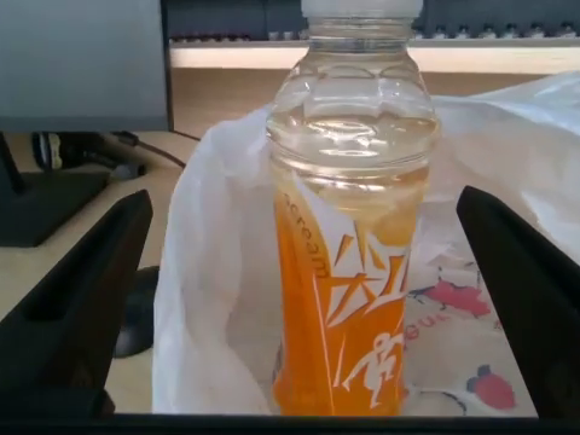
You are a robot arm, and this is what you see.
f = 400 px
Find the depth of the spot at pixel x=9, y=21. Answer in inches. The depth is 15.3 in.
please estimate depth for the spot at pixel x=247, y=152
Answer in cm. 22.3 cm from the camera.
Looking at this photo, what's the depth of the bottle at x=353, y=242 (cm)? Somewhere near 14.0 cm.
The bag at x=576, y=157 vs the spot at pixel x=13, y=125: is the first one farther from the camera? no
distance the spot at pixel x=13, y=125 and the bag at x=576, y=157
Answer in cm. approx 49.6 cm
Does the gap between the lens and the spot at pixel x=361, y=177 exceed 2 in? yes
